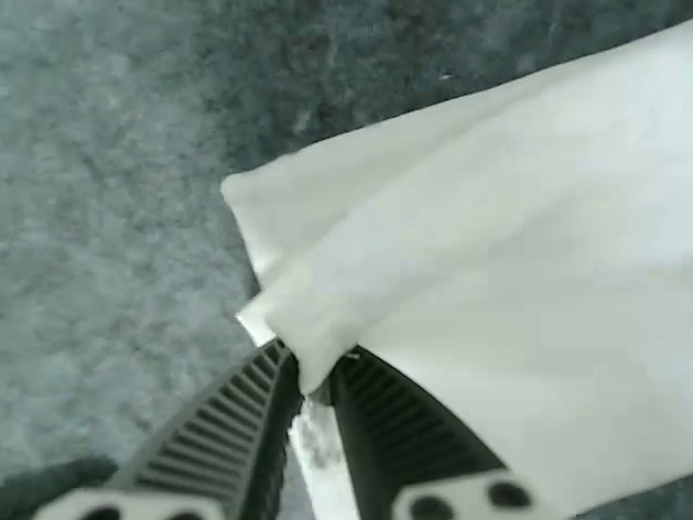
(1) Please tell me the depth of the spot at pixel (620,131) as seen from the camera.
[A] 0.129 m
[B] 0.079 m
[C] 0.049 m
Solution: A
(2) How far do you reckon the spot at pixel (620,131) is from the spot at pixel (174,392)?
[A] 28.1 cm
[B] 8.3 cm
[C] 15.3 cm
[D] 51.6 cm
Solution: C
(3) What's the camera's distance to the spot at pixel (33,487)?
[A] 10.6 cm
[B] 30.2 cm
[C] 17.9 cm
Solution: C
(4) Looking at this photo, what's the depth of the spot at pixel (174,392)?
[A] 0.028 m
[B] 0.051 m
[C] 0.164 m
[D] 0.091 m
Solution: C
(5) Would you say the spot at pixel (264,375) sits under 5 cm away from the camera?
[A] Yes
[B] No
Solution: B
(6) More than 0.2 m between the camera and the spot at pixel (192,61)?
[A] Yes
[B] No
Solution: B
